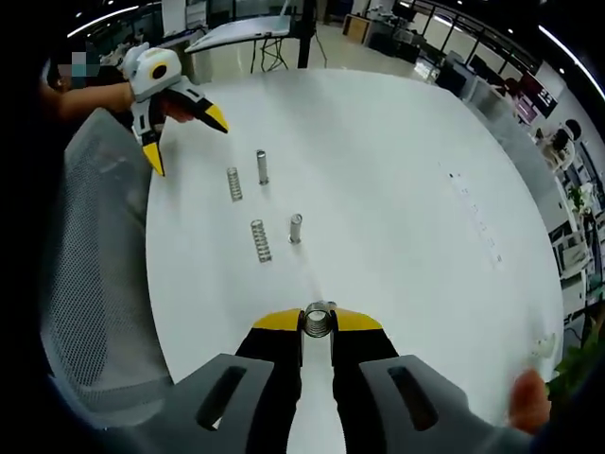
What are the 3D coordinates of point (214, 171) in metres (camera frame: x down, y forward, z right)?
(-0.084, 0.284, -0.152)

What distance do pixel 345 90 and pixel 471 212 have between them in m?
0.431

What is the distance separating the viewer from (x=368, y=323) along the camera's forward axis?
0.086 meters

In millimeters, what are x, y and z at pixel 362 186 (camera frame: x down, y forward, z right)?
(-59, 301, 81)

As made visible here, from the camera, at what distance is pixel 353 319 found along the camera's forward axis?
0.093 meters

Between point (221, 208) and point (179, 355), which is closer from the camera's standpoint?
point (179, 355)

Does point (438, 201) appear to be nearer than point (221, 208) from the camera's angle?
No

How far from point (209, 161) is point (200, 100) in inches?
4.20

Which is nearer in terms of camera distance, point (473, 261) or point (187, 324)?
point (187, 324)

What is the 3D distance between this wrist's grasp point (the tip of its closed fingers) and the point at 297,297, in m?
0.099

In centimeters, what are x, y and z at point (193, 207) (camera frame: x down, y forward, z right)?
(-2.5, 25.3, -16.8)

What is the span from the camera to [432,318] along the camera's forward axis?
221 millimetres

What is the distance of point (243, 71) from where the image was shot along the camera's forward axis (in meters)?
1.806

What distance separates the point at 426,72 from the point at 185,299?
5.646m

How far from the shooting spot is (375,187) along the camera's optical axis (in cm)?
30.5

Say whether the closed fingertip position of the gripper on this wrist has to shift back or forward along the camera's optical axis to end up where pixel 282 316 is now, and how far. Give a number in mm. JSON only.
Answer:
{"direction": "back", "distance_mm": 27}

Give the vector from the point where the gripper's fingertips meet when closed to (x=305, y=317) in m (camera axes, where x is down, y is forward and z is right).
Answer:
(-0.004, -0.008, -0.007)

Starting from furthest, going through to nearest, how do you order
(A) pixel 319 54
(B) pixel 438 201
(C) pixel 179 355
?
1. (A) pixel 319 54
2. (B) pixel 438 201
3. (C) pixel 179 355

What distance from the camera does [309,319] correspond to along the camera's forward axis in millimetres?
116

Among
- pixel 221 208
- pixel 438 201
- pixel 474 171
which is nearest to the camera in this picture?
pixel 221 208

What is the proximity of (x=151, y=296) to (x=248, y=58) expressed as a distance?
3090mm

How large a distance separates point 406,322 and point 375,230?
13.5cm

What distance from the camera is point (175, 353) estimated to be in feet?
0.546

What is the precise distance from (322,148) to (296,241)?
17.8 cm

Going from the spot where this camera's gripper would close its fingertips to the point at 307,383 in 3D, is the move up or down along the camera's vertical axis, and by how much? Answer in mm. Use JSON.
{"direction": "down", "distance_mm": 118}

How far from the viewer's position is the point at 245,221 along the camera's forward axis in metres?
0.254

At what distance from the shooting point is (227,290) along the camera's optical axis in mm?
213
